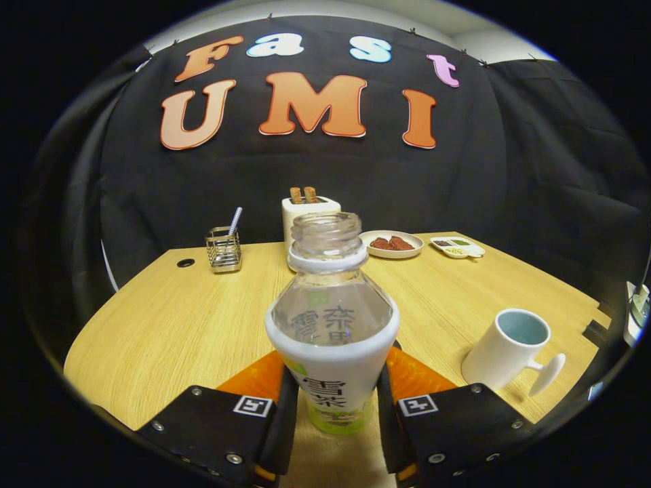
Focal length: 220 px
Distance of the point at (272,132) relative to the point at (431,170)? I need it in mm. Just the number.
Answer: 633
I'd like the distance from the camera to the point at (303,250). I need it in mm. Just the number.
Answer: 85
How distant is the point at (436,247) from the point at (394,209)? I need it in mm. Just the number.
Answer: 246
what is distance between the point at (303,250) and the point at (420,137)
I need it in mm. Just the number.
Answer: 904
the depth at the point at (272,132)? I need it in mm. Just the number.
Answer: 628
